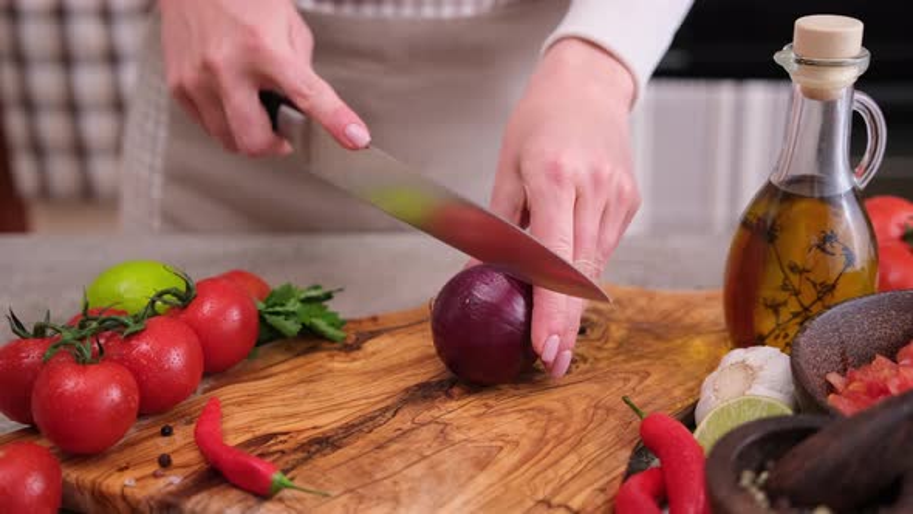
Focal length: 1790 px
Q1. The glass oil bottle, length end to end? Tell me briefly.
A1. Around 18.3 cm long.

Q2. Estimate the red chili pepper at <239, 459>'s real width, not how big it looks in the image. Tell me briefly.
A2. About 1.5 cm.

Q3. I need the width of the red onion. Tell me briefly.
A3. I'd say 6.4 cm.

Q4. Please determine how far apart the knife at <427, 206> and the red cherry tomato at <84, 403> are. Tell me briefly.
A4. roughly 21.8 cm

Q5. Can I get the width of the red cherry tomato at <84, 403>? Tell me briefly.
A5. Close to 5.4 cm.

